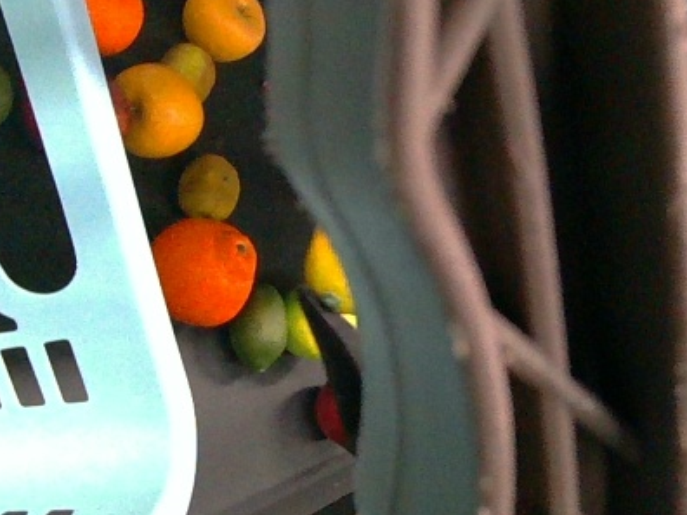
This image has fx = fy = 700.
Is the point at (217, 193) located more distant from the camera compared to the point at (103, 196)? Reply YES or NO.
YES.

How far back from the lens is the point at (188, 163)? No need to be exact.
It's roughly 66 cm from the lens.

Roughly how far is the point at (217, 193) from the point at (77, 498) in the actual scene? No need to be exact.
That's roughly 42 cm.

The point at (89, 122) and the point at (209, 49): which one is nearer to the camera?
I'd say the point at (89, 122).

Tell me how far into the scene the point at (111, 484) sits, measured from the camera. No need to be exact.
The point at (111, 484) sits about 24 cm away.

